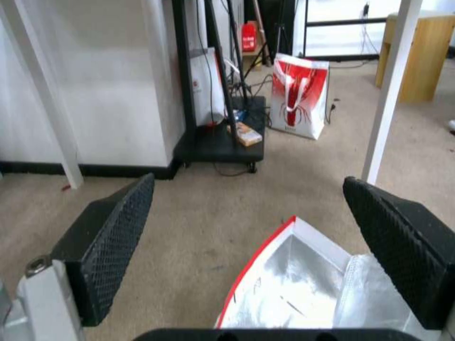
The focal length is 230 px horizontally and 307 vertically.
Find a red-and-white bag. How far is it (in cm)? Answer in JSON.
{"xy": [299, 90], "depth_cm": 116.6}
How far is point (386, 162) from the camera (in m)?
1.036
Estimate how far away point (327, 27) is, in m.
2.485
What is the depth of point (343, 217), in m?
0.799
